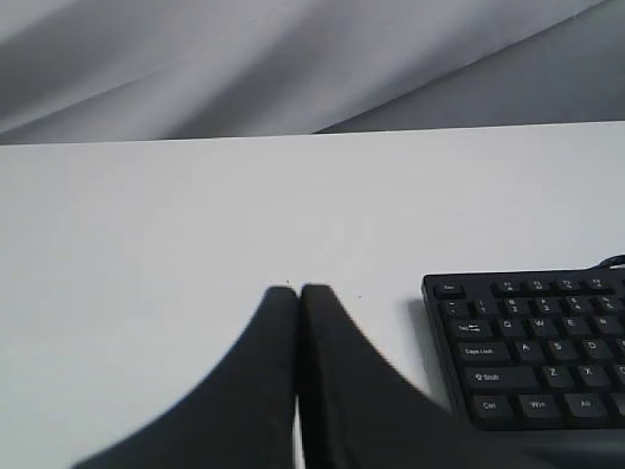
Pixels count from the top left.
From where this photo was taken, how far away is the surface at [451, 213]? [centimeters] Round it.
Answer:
52 cm
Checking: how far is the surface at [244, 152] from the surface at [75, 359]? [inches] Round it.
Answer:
11 in
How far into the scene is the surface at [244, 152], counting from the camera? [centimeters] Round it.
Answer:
59 cm
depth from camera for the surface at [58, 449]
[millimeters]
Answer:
317 mm
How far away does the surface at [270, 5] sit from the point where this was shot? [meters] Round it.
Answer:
0.75 m
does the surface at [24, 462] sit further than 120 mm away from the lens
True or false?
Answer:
True
